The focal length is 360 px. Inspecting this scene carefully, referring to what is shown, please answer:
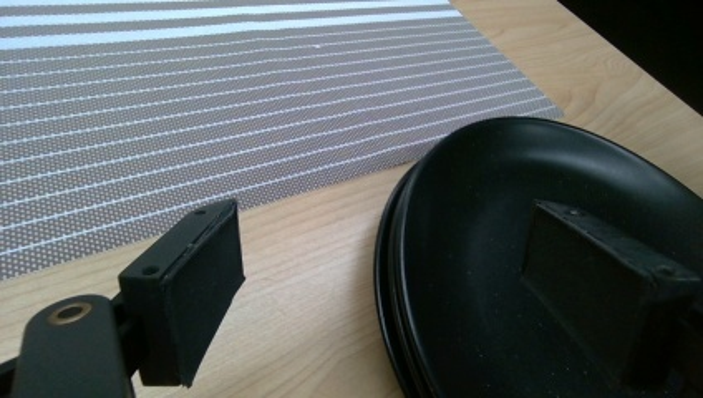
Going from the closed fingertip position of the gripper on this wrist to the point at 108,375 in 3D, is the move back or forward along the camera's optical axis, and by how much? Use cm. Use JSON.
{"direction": "back", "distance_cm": 6.6}

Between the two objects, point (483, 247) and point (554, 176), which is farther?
point (554, 176)

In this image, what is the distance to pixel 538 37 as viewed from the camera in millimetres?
392

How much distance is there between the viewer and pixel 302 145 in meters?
0.23

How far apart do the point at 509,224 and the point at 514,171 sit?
0.03m

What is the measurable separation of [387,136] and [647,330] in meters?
0.20

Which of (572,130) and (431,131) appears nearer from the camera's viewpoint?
(572,130)

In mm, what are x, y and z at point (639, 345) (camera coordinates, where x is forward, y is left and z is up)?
(64, -52, -26)

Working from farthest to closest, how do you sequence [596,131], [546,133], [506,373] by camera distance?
[596,131]
[546,133]
[506,373]

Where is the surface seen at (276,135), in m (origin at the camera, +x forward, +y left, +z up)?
(0.226, 0.047, 0.040)

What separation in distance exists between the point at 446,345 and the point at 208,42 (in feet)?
0.82

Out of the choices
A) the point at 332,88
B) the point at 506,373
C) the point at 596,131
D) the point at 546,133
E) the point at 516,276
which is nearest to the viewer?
the point at 506,373

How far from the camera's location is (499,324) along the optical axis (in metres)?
0.17

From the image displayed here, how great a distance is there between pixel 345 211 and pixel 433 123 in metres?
0.11

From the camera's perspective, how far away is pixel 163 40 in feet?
0.81

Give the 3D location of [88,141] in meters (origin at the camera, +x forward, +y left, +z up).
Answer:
(0.192, 0.142, 0.031)

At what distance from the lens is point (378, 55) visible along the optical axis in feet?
0.99

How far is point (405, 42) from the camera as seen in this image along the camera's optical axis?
32.1cm

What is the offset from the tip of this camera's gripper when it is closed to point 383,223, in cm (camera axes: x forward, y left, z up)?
(6.0, -0.6, -0.4)

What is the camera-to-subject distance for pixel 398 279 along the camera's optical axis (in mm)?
146

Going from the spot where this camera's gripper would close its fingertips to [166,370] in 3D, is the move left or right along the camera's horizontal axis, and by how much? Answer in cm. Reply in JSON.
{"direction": "left", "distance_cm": 4.5}

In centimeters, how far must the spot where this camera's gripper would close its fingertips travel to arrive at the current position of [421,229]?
6.2

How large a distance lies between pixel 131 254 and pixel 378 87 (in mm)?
201

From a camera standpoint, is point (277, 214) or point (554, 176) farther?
point (554, 176)

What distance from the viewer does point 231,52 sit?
10.20 inches

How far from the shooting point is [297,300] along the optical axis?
17.2cm

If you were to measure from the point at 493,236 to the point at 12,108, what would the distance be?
0.879 ft
